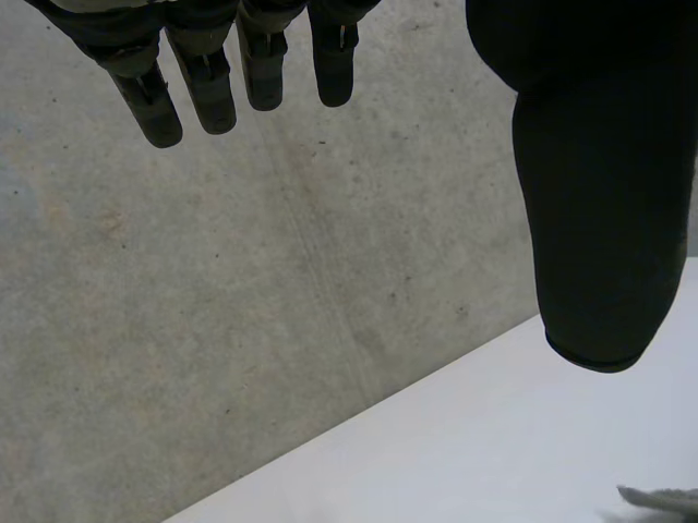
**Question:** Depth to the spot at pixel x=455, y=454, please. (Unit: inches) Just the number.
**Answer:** 20

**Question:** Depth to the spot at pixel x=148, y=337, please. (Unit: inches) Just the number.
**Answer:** 23

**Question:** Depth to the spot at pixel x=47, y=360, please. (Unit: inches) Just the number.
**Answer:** 22

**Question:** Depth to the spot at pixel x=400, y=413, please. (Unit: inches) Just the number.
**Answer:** 25

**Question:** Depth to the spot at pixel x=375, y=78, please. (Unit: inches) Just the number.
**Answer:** 28

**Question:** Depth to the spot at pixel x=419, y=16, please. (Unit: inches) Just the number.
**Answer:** 29

